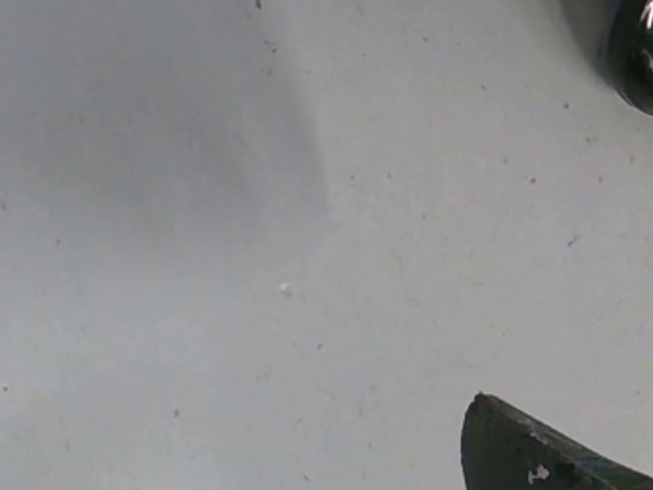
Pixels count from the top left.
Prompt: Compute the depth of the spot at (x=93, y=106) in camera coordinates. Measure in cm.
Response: It's about 16.9 centimeters away.

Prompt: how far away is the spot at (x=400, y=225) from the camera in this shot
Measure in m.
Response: The spot at (x=400, y=225) sits about 0.201 meters away.

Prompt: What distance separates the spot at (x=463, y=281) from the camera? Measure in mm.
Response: Somewhere near 209 millimeters.

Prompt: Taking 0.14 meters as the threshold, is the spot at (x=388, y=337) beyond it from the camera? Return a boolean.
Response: true

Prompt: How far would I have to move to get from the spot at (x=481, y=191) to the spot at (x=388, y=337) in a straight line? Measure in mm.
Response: About 44 millimeters.

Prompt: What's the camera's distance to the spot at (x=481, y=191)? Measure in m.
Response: Depth: 0.212 meters.

